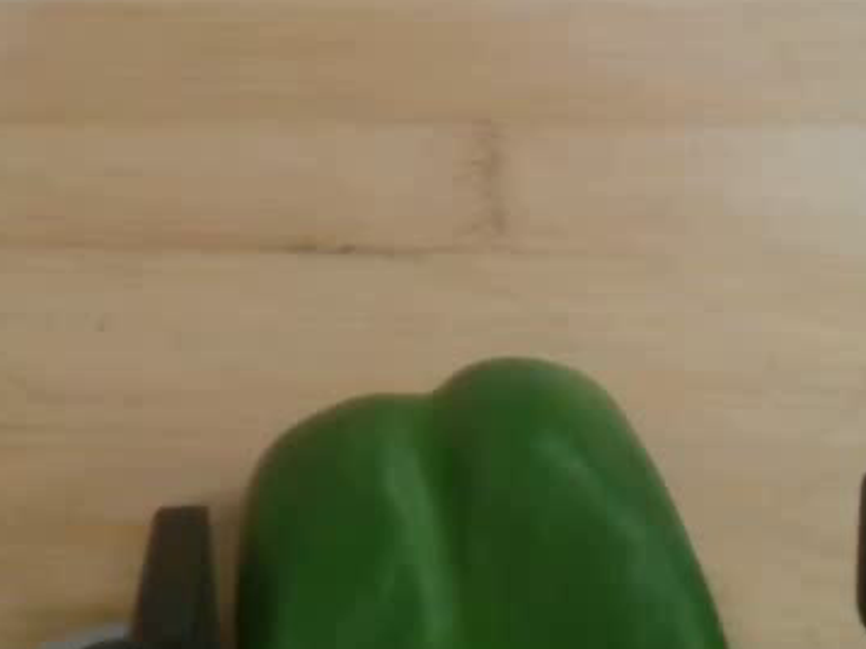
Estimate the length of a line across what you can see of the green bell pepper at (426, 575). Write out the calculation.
Actual size ~ 5.6 cm
Edges: (239, 593), (689, 552)
Size in pixels = sqrt((689 - 239)**2 + (593 - 552)**2) = 452 px
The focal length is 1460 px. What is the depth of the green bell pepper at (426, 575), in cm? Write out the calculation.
Depth = focal length * actual size / size in pixels = 1460 * 5.6 / 452 = 18.1 cm
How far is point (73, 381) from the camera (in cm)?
25.1
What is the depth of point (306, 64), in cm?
26.9
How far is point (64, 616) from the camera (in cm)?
23.8
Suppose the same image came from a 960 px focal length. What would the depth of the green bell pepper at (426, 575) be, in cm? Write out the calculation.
Depth = focal length * actual size / size in pixels = 960 * 5.6 / 452 = 11.9 cm
